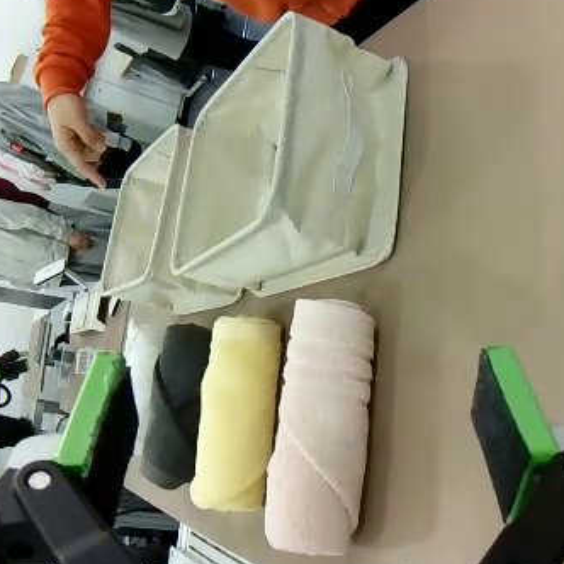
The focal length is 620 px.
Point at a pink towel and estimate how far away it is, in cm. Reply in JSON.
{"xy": [318, 462], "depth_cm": 46.2}
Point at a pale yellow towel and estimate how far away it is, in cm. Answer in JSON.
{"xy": [245, 344], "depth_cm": 63.9}
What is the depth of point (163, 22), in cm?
245.2
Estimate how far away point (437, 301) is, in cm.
48.5
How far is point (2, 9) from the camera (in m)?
4.376
